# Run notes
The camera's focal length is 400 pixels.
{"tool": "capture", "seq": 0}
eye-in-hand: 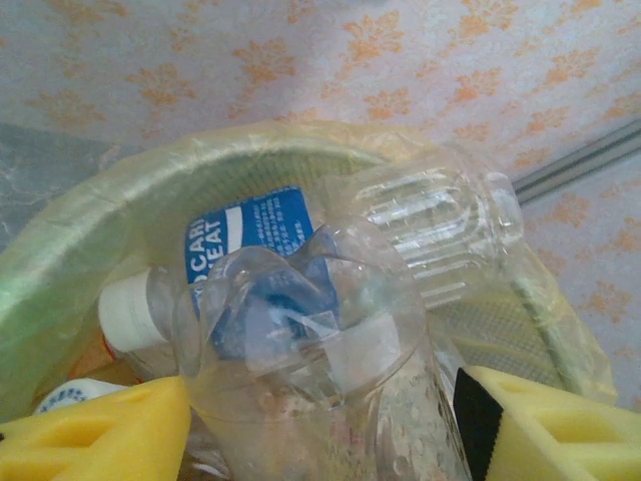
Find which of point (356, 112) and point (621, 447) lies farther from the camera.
point (356, 112)

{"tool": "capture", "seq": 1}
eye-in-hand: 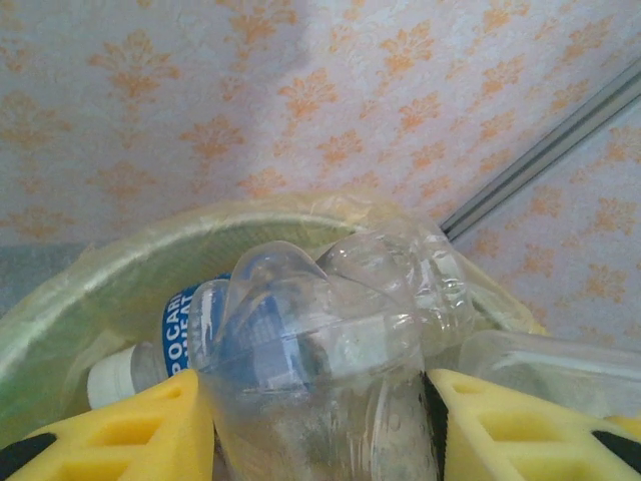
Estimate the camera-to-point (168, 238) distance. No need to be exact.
154mm

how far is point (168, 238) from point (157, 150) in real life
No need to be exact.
225mm

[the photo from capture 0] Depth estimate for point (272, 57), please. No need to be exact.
337mm

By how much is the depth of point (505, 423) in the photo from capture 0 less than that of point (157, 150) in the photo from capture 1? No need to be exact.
281mm

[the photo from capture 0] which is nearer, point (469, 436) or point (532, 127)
point (469, 436)

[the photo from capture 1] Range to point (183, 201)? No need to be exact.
422mm

